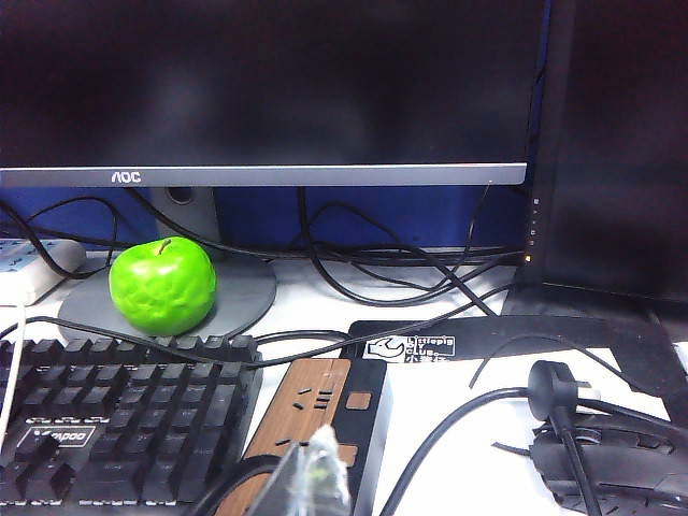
measured distance the surface at column 154, row 369 to the surface at column 227, row 401:
0.062 m
the surface at column 392, row 230 vs the surface at column 154, row 369 farther:
The surface at column 392, row 230
depth reading for the surface at column 564, row 28:
0.325 m
depth to the surface at column 540, row 317:
0.408 m
far object the surface at column 220, row 234 vs the surface at column 159, row 125:
The surface at column 220, row 234
the surface at column 227, row 401 depth:
0.300 m
